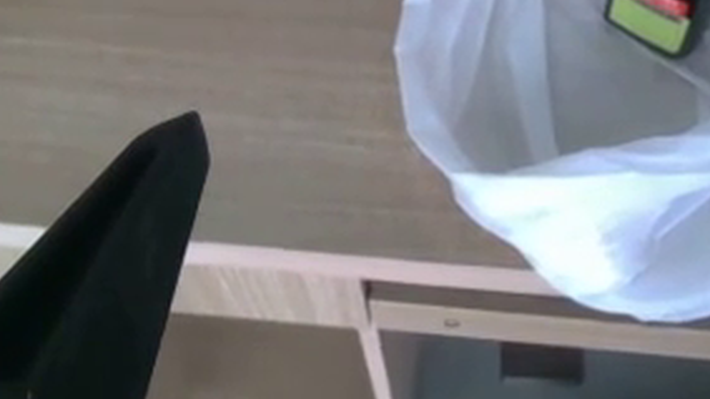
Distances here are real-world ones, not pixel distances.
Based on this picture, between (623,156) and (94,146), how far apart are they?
295 mm

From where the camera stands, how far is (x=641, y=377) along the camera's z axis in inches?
42.40

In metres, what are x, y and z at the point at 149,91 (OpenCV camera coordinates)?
(-0.120, -0.064, 0.505)

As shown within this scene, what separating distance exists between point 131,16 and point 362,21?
14.6 centimetres

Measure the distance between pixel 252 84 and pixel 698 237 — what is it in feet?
0.879

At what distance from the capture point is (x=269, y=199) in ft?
1.509

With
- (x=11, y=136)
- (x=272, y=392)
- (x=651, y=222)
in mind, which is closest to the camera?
(x=651, y=222)

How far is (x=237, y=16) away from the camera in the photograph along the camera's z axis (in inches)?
21.00

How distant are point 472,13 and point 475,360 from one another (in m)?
0.705

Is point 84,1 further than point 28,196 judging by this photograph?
Yes

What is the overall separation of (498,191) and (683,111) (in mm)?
165

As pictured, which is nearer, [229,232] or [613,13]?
[229,232]

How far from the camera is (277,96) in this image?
497 mm

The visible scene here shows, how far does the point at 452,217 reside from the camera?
44.6 cm

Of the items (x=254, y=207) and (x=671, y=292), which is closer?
(x=671, y=292)

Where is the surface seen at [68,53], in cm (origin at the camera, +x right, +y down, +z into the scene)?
(-17.3, -8.9, 52.5)

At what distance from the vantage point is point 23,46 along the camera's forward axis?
0.530m

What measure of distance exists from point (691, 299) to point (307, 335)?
0.685 meters

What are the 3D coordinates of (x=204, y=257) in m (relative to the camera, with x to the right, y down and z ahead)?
(-0.080, 0.031, 0.458)

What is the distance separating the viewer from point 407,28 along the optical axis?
473mm

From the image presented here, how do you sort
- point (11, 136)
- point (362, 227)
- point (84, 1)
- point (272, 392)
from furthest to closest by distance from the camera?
point (272, 392), point (84, 1), point (11, 136), point (362, 227)

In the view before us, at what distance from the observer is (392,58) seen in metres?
0.507

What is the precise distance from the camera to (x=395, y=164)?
46.6 centimetres
